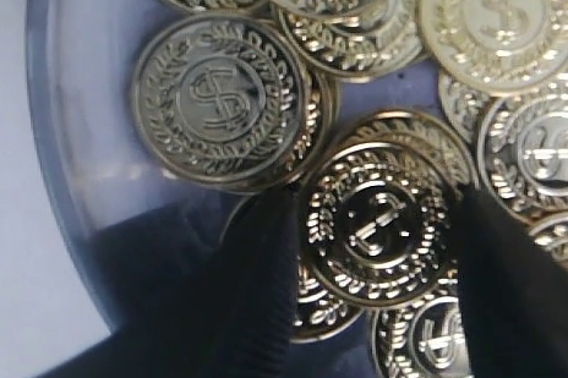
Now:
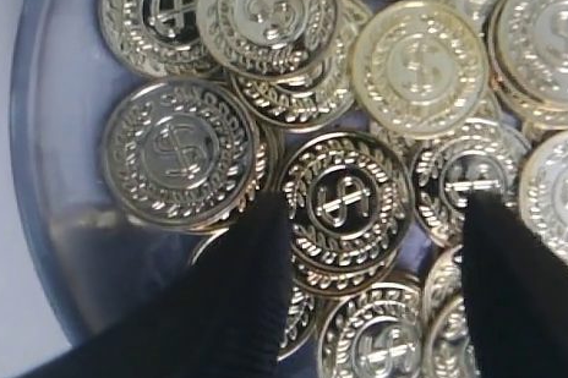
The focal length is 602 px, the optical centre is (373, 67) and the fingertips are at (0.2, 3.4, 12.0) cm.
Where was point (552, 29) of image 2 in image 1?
out of view
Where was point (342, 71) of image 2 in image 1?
[409, 11]
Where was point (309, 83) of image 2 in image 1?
[369, 25]
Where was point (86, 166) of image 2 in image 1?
[114, 111]
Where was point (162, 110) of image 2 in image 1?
[199, 50]
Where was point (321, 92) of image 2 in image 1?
[383, 36]
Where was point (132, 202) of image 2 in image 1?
[166, 154]
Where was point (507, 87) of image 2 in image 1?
out of view
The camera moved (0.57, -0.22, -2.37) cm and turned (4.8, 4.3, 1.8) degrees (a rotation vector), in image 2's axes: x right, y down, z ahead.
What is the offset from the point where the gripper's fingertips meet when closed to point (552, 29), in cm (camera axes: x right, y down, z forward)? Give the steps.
In image 1: out of view, so can't triangulate
Depth ~ 15.1 cm
Right of the camera = (x - centre x) * depth / focal length = (552 - 373) * 15.1 / 602 = 4.5 cm
Down from the camera = (y - centre y) * depth / focal length = (29 - 67) * 15.1 / 602 = -1.0 cm
Offset = (right, down, depth) - fingertips = (4.5, -1.0, 15.1) - (0.2, 3.4, 12.0) = (4.3, -4.4, 3.1) cm
Between the fingers? no
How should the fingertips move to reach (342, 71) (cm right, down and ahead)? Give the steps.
In image 1: (409, 11)
Lens distortion: small
Without the rotation = (409, 11) rotated by (-4.8, -4.3, -1.8) degrees = (363, 61)
Parallax in x = 363 - 342 = 21 px
Pixels from centre = 363 - 373 = -10 px
Depth = (focal length * move right - pixels from centre * move ahead) / parallax = (602 * 0.57 - (-10) * (-2.37)) / 21 = (343.14 - 23.7) / 21 = 319.44 / 21 = 15.2 cm
Right of the camera = (x - centre x) * depth / focal length = (342 - 373) * 15.2 / 602 = -0.8 cm
Down from the camera = (y - centre y) * depth / focal length = (71 - 67) * 15.2 / 602 = 0.1 cm
Offset = (right, down, depth) - fingertips = (-0.8, 0.1, 15.2) - (0.2, 3.4, 12.0) = (-1.0, -3.3, 3.2) cm
Between the fingers? no
